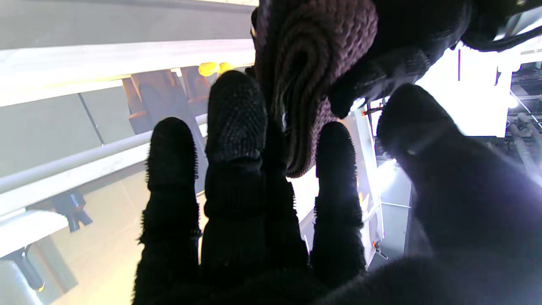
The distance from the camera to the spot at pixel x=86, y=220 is 0.348 m.
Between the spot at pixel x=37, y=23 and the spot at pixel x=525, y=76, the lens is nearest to the spot at pixel x=37, y=23.
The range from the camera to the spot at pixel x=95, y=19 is 0.372 m.
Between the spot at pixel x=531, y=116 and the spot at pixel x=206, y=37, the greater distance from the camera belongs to the spot at pixel x=531, y=116.
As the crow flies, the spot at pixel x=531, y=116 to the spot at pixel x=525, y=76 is 1.042 m.
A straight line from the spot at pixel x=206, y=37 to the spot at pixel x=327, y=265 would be 0.547 m long.
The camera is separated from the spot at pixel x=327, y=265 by 0.103 m.
